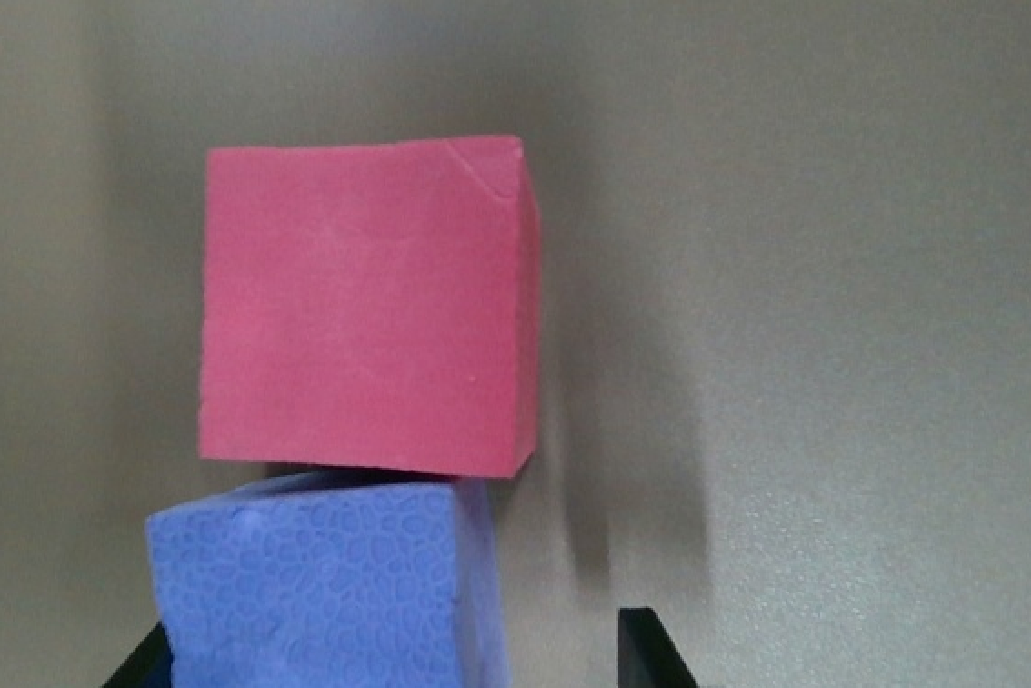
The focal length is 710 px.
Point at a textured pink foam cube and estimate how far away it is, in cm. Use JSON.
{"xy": [371, 270], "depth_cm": 12.5}
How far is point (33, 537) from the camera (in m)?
0.204
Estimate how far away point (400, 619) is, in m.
0.121
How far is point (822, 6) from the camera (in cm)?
16.9
